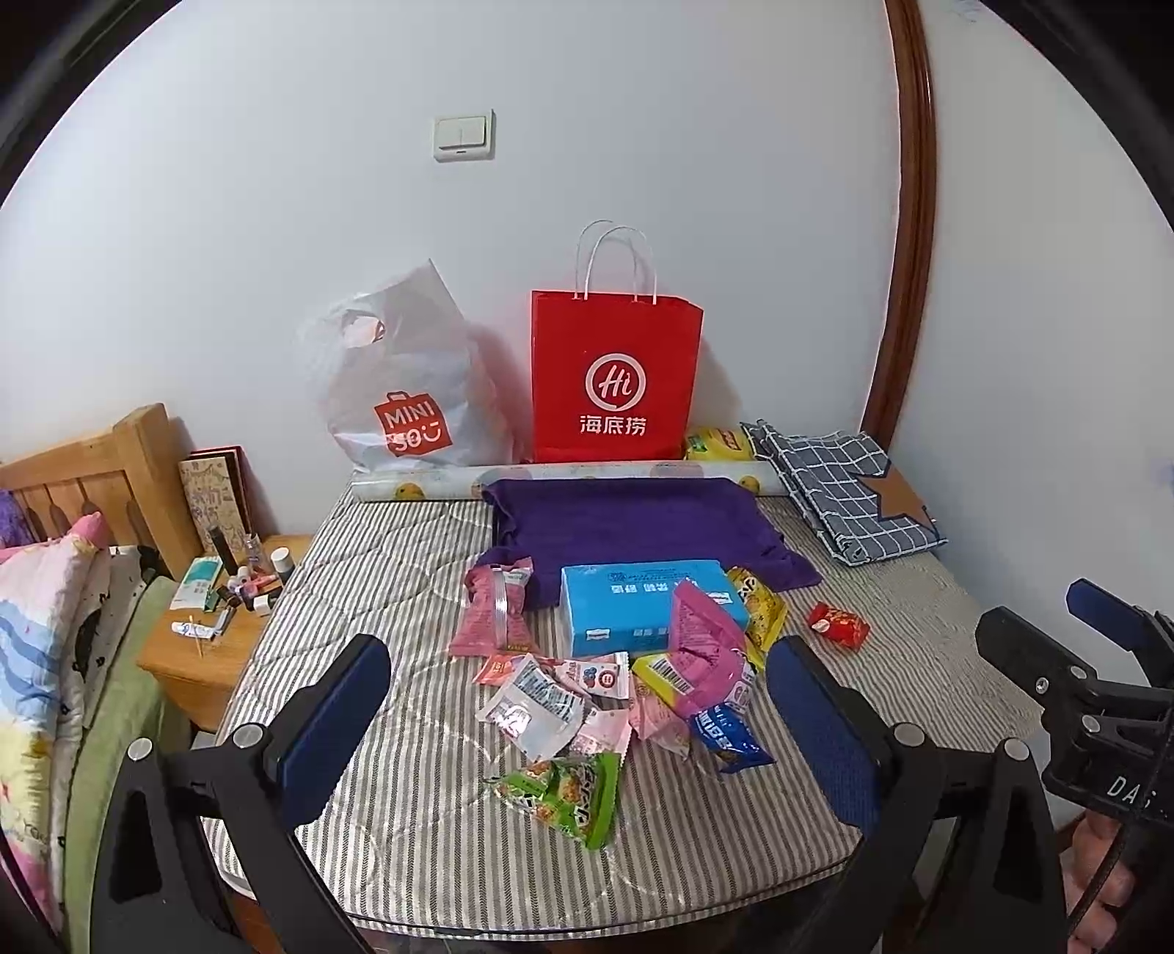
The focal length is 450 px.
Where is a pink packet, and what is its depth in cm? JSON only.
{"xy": [491, 627], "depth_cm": 36.5}
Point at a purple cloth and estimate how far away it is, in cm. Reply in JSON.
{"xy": [560, 525], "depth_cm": 56.3}
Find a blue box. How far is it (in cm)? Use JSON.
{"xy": [613, 607], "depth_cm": 36.1}
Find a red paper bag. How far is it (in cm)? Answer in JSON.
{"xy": [613, 362], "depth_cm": 59.5}
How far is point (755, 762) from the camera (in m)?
0.263
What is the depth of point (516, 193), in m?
0.532
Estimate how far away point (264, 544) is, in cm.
76.6
